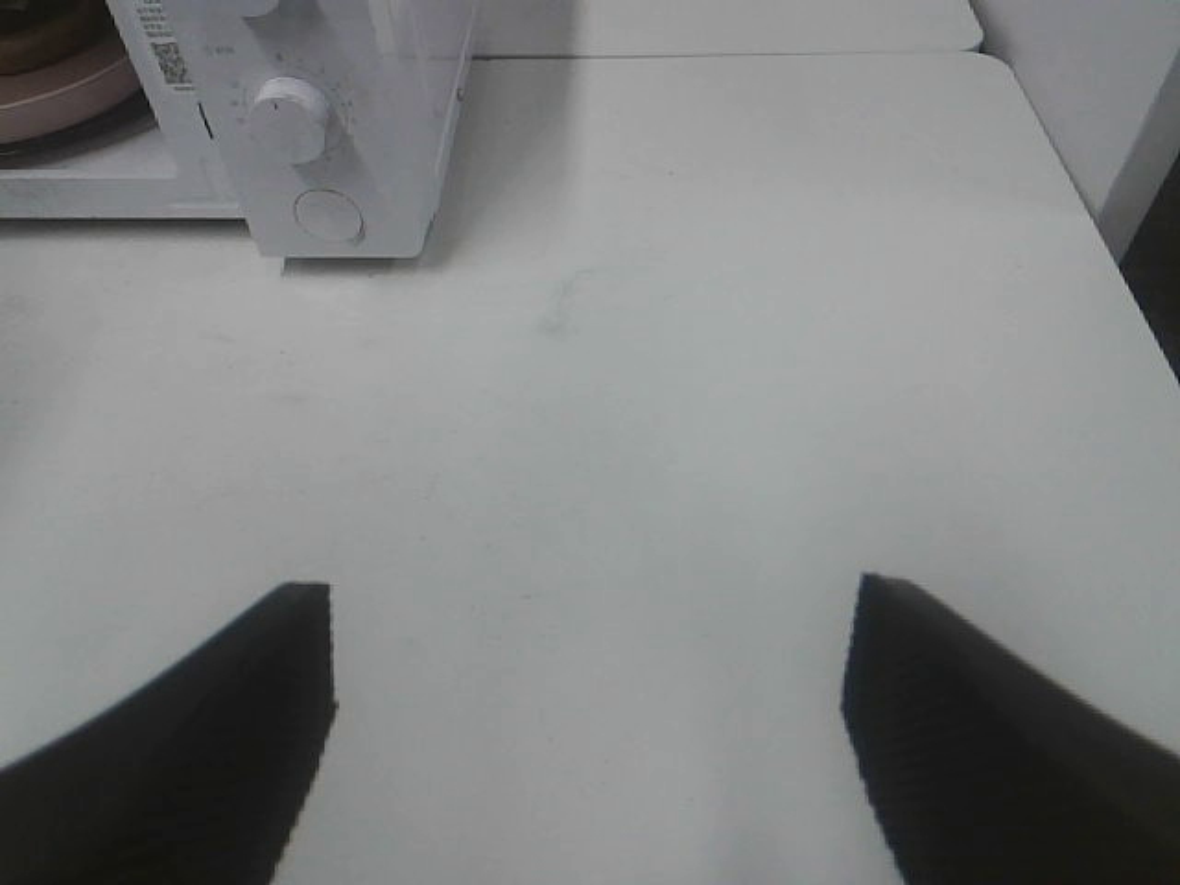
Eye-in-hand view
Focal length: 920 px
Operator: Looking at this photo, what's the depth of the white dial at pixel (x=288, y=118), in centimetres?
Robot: Around 43.7 cm.
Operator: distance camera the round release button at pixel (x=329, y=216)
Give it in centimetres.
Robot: About 50.1 cm.
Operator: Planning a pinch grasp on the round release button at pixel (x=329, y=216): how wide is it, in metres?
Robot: Something like 0.036 m.
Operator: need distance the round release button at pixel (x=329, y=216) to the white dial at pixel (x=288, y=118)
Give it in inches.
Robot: I'd say 2.8 in.
